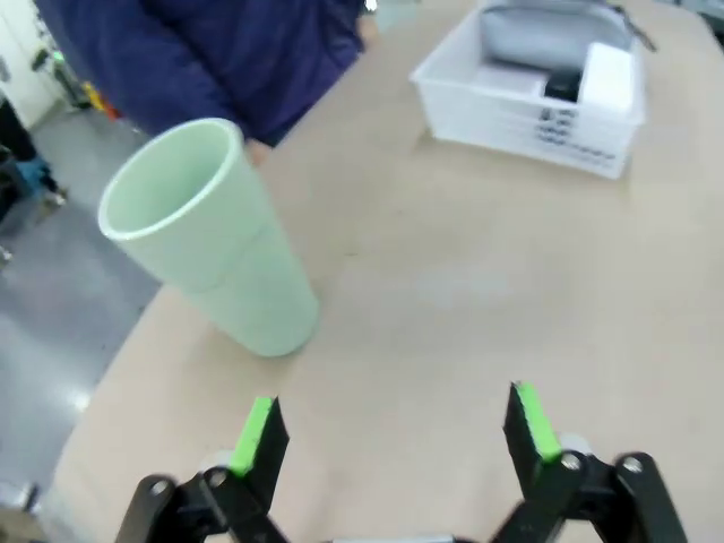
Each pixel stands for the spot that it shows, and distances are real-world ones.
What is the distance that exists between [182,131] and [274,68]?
0.353 m

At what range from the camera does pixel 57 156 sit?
10.370 ft

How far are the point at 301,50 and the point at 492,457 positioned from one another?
1.804 ft

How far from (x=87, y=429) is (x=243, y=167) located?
0.954 feet

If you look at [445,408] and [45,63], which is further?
[45,63]

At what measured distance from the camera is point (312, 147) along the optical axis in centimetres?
45.1

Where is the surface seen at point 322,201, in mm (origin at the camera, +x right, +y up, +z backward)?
(-38, 73, -392)

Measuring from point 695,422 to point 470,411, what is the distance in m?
0.162

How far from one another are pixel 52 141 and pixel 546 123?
5.035m

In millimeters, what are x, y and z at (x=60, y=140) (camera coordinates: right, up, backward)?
(-3260, 1480, -3406)

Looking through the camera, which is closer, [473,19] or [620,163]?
[620,163]

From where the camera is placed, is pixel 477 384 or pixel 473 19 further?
pixel 473 19

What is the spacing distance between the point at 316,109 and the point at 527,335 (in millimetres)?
391

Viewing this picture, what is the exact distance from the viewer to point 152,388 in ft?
1.017

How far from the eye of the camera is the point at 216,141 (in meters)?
0.218

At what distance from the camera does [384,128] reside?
17.38 inches

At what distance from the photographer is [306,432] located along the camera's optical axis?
0.263 meters

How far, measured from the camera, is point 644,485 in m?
0.073

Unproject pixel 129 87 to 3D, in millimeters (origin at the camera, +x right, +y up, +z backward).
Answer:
(-279, 228, -400)

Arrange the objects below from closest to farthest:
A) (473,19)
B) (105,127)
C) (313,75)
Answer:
(473,19), (313,75), (105,127)

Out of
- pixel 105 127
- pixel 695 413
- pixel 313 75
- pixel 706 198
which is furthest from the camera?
pixel 105 127

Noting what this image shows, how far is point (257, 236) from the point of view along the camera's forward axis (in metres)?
0.215

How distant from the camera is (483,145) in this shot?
1.271 ft
